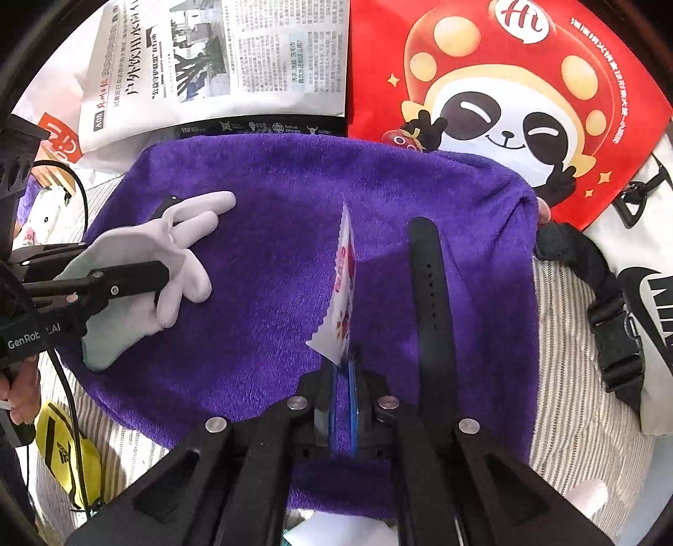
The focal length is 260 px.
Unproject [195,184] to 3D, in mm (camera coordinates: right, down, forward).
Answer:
(-126, -88, 185)

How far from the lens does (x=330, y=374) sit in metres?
0.095

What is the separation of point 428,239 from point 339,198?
6.8cm

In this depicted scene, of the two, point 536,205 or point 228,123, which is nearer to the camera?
point 536,205

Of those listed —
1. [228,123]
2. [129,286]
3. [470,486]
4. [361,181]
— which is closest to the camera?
[470,486]

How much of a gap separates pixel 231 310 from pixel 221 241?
53mm

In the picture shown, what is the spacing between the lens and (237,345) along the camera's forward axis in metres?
0.135

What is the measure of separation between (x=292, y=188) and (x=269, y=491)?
0.182m

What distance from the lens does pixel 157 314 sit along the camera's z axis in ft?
0.412

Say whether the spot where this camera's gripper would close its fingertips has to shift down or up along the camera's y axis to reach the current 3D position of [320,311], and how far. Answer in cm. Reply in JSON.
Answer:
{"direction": "up", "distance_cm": 2.2}

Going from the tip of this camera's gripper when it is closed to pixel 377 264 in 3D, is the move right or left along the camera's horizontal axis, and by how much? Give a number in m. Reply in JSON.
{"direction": "right", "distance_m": 0.021}

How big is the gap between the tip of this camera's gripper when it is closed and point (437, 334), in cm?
5.4

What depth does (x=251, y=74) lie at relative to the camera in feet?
0.452

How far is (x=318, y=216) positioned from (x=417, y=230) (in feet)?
0.219

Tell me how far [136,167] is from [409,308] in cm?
26.9

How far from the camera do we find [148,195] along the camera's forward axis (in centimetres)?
18.1

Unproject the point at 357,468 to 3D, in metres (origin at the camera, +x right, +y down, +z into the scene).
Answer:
(0.008, 0.090, 0.104)

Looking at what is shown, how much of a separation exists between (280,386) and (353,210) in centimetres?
12.1

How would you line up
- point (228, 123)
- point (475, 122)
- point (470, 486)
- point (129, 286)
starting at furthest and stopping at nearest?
point (228, 123)
point (475, 122)
point (129, 286)
point (470, 486)

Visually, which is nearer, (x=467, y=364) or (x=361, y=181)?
(x=467, y=364)

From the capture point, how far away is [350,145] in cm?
15.9

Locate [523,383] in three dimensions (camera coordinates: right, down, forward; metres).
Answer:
(0.091, 0.049, 0.099)

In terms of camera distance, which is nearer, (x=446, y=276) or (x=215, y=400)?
(x=215, y=400)

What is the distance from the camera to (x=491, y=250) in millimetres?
146

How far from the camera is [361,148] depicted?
15.9cm

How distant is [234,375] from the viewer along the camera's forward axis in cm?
12.9

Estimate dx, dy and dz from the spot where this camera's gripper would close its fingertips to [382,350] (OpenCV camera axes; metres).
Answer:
(0.021, -0.002, 0.005)
